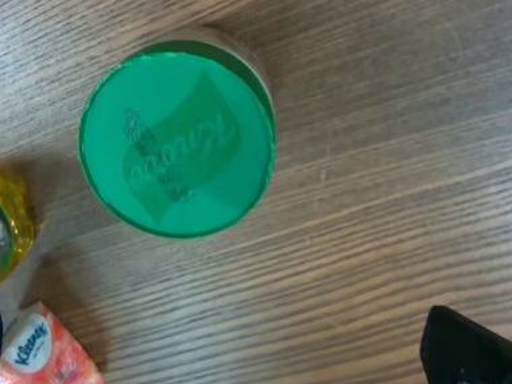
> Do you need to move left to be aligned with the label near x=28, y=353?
Yes.
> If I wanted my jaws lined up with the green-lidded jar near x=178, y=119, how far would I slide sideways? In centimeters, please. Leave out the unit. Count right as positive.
-1.1
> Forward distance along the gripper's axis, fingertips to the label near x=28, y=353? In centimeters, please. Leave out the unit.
11.0
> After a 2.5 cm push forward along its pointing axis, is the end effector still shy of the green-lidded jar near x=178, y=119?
Yes.
